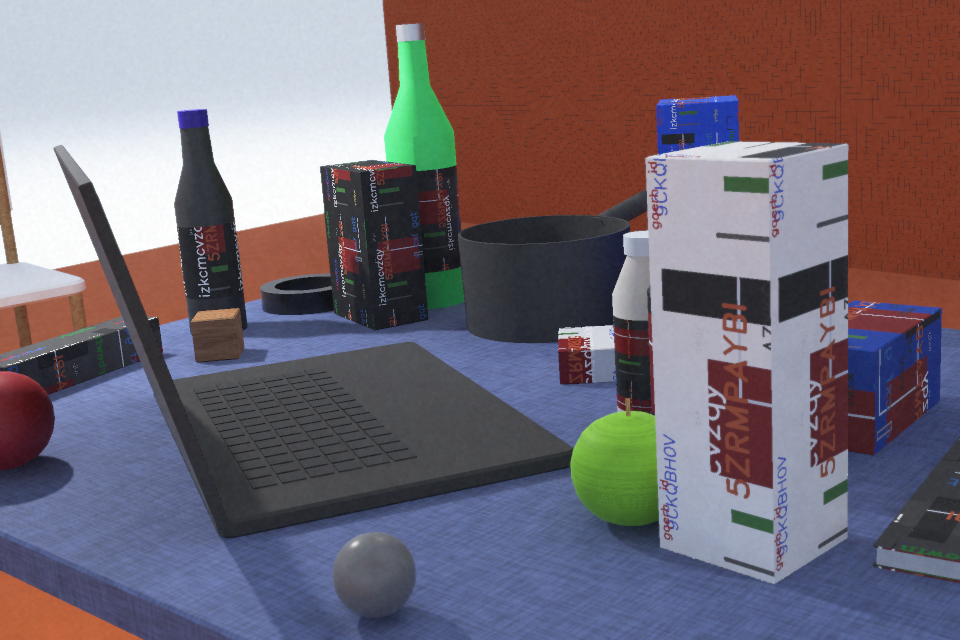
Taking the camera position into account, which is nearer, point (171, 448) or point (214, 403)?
point (171, 448)

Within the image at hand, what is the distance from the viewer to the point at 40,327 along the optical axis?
4.310m

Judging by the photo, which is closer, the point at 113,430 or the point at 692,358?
the point at 692,358

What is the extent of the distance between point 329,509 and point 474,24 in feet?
16.893

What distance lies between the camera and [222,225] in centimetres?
122.7

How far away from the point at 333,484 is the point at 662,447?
22.8 cm

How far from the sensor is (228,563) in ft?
2.262

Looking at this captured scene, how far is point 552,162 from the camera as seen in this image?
17.844 ft

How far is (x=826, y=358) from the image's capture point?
0.624m

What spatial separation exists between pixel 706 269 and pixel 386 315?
0.654 metres

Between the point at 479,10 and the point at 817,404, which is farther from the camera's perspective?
the point at 479,10

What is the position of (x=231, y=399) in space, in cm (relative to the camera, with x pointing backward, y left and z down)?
(-96.8, 20.1, 6.4)

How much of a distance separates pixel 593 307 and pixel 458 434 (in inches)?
12.54

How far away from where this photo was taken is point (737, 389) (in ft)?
1.990

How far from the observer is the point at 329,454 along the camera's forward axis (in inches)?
32.44

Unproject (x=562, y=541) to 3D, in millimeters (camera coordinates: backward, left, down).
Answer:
(-687, -47, 127)

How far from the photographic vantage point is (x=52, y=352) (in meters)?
1.070
